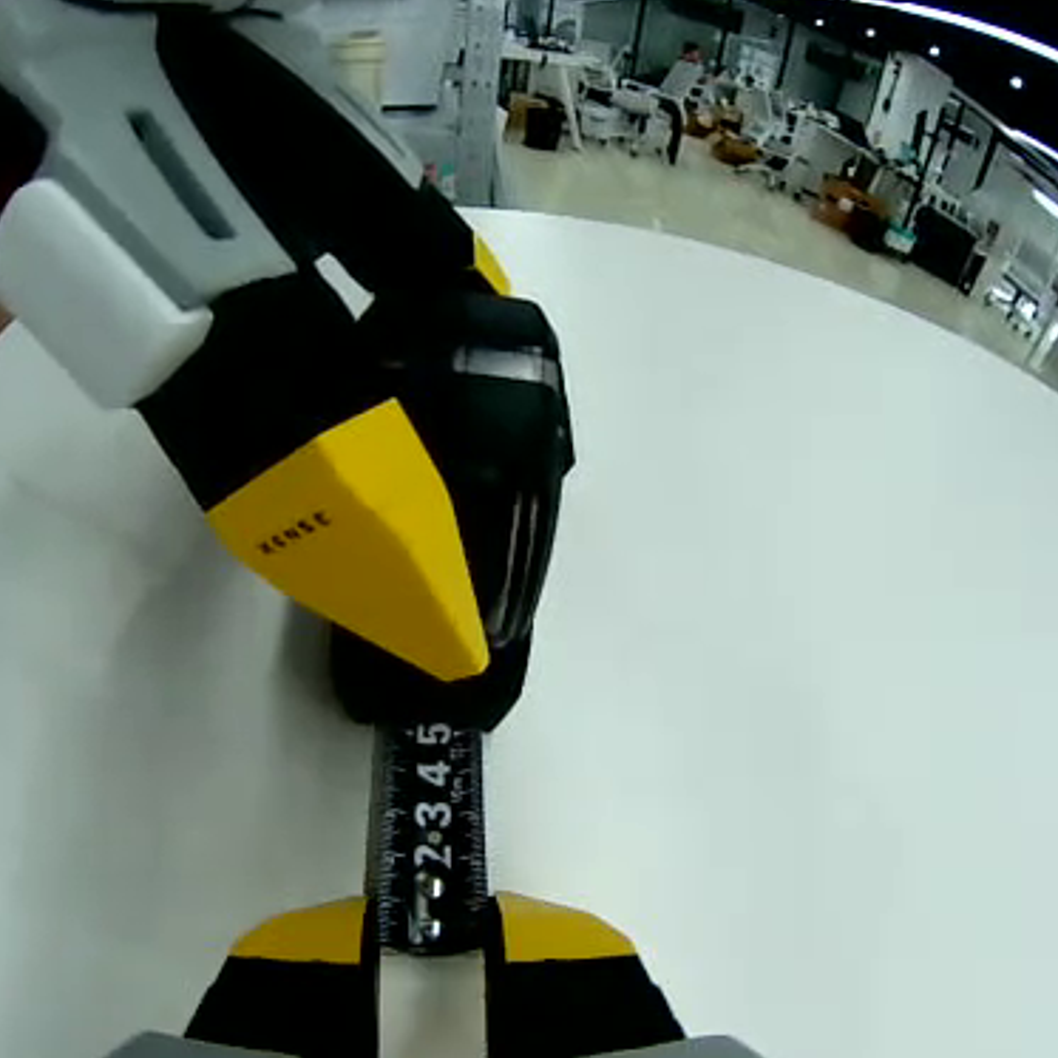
Q: Does a 4 centimeters opening suffice to grasp the tape measure at pixel <426, 858> across its width?
a) No b) Yes
A: b)
Q: i need the depth for the tape measure at pixel <426, 858>
a) 11.5 centimeters b) 109.5 centimeters c) 24.3 centimeters d) 51.6 centimeters
A: a)
